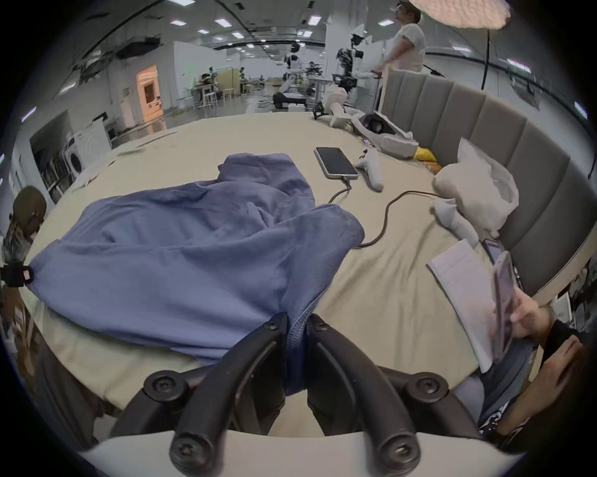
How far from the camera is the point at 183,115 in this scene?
136.42 inches

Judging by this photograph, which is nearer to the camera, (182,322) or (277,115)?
(182,322)

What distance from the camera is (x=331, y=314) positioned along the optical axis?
6.82 inches

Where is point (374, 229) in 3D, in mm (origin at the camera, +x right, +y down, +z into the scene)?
(117, -15, 258)

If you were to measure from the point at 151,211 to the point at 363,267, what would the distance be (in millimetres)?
326

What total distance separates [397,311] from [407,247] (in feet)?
0.351

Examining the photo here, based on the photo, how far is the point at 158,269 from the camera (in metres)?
0.152

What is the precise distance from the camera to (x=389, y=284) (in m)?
0.198

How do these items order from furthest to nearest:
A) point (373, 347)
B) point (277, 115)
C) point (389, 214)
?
point (277, 115) > point (389, 214) > point (373, 347)

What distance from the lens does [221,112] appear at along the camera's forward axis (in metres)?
3.146

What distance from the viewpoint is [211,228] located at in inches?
8.41

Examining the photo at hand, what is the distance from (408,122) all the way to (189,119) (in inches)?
178.54

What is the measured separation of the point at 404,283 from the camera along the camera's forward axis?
199mm

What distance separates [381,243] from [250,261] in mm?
185

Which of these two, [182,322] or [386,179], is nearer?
[182,322]

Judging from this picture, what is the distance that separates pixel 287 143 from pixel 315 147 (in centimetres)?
8.4

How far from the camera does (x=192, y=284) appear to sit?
149 mm

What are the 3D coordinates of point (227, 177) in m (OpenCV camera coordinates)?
(-0.113, -0.098, 0.255)

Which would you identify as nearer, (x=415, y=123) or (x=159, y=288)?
(x=159, y=288)

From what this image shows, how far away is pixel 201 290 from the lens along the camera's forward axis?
0.483 ft

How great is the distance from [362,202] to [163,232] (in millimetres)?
322

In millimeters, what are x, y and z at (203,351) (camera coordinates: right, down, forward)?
(-83, 98, 118)

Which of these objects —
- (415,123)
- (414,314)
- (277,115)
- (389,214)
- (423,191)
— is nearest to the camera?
(414,314)
